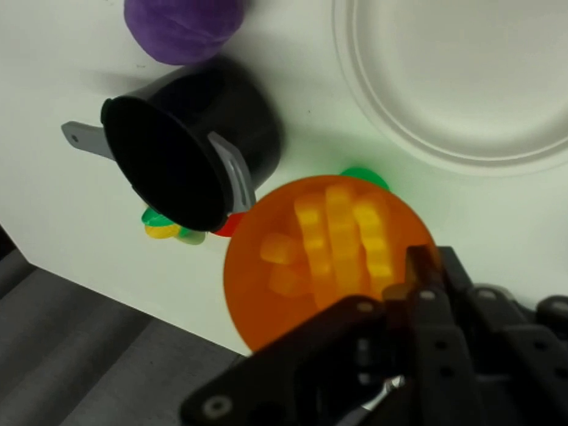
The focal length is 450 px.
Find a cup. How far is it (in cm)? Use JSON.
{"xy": [250, 293], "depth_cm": 17.6}
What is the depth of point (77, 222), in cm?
66.9
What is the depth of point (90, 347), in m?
0.96
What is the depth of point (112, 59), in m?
0.40
